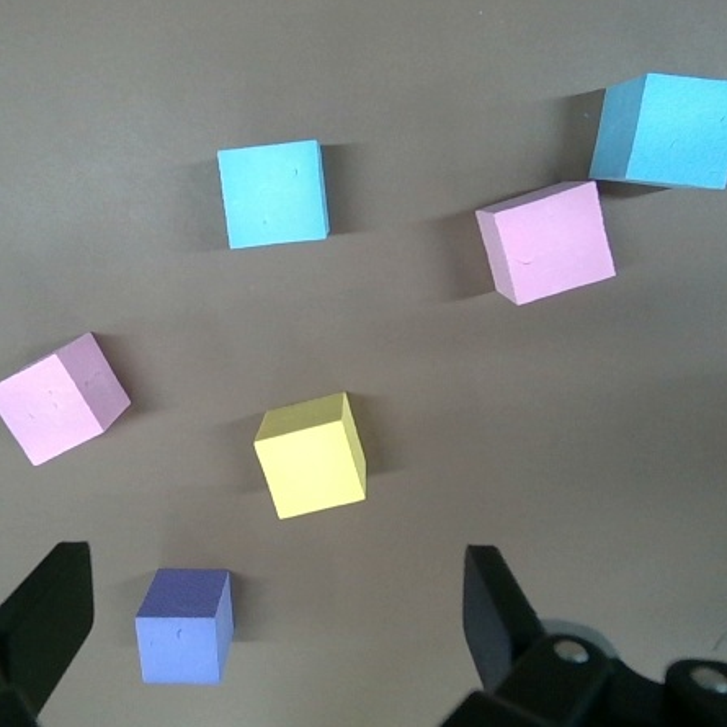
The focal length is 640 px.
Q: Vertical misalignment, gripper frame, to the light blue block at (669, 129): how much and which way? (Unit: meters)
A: Move 0.167 meters up.
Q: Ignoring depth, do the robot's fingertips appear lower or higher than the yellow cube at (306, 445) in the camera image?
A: In the camera image, the robot's fingertips appear lower than the yellow cube at (306, 445).
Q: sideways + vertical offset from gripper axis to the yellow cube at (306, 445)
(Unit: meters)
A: It's 0.003 meters right and 0.029 meters down.
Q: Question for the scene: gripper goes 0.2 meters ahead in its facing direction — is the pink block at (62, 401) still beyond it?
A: yes
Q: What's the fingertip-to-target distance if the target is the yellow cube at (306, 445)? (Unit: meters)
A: Looks like 0.260 meters.
